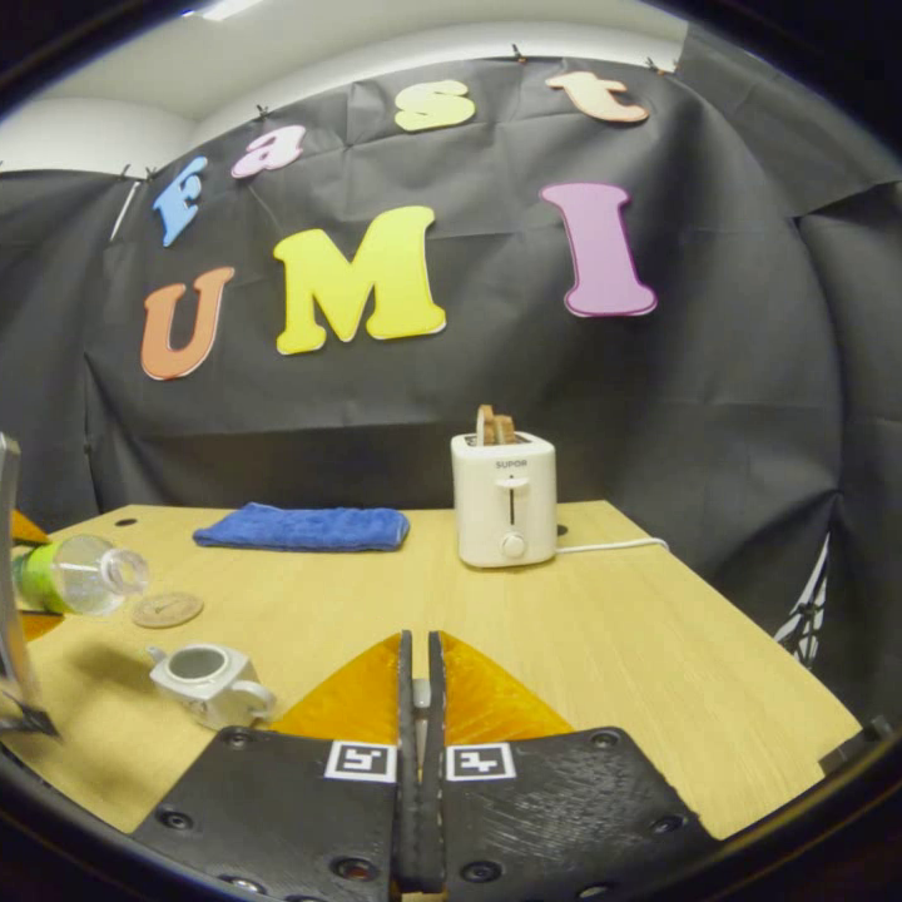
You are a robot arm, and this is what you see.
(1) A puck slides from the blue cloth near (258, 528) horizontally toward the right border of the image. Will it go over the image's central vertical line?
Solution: Yes.
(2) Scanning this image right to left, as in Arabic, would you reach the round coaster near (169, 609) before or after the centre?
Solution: After.
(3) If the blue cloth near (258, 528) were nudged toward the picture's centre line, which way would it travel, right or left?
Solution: Right.
